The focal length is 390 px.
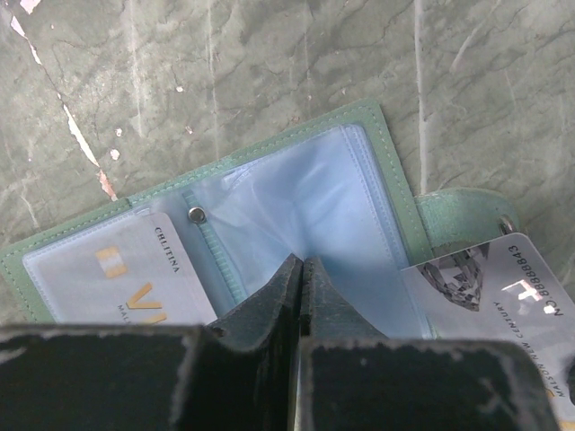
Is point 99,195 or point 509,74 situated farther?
point 99,195

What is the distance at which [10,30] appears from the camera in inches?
5.93

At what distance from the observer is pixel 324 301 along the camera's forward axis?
9.6 centimetres

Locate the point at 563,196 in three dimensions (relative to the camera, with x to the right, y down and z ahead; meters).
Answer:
(0.109, -0.008, 0.144)

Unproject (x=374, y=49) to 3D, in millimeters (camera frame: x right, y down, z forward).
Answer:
(32, -61, 140)

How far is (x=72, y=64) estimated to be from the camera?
0.15 m

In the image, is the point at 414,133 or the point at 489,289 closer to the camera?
the point at 489,289

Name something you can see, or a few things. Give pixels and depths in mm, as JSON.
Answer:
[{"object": "pale grey pocketed card", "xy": [120, 279], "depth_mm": 163}, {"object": "card holder", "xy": [300, 198], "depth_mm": 150}, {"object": "held card", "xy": [498, 287], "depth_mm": 116}]

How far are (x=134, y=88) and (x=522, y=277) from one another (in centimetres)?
14.9

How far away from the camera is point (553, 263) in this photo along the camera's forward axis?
14.9 cm

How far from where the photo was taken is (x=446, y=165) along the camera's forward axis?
14.5 cm

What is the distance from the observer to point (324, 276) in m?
0.12

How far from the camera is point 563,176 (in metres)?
0.14

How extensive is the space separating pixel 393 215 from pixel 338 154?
32mm

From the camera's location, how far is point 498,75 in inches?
5.43

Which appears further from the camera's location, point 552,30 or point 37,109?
point 37,109

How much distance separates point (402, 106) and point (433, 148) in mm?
20

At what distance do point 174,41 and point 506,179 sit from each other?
5.35 inches
